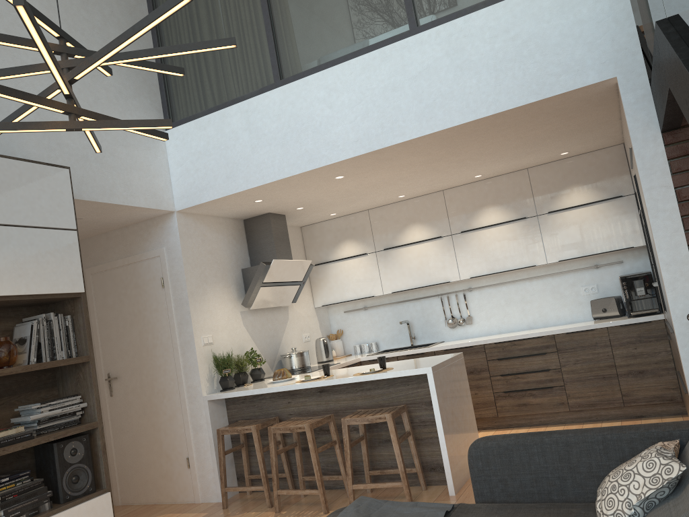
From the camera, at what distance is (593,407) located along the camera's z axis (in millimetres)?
5244

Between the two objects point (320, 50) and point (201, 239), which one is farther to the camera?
point (201, 239)

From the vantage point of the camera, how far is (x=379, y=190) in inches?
221

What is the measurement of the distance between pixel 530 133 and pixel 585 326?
1.86m

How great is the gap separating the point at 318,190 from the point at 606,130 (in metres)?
2.42

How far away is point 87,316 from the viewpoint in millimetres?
3635

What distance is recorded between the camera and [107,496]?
11.4 ft

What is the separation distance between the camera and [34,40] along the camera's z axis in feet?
4.95

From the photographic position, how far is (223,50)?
4.89 m

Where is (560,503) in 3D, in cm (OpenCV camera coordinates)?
(86, 97, 237)

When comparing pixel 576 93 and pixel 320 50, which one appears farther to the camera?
pixel 320 50

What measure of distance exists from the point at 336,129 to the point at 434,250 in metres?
2.24

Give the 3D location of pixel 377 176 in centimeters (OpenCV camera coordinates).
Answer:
(28, -69, 505)

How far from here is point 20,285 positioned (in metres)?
3.26

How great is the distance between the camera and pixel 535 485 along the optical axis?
8.07 feet

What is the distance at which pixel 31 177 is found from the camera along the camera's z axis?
346cm

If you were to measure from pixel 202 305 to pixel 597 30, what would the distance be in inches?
141

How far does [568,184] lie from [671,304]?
7.97 feet

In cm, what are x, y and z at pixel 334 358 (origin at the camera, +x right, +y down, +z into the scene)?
(-11, 111, 663)

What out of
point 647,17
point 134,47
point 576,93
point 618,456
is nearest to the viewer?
point 618,456

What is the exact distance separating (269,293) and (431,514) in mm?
3570

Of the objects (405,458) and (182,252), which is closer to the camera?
(405,458)

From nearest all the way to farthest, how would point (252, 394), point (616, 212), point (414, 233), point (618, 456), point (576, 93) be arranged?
1. point (618, 456)
2. point (576, 93)
3. point (252, 394)
4. point (616, 212)
5. point (414, 233)
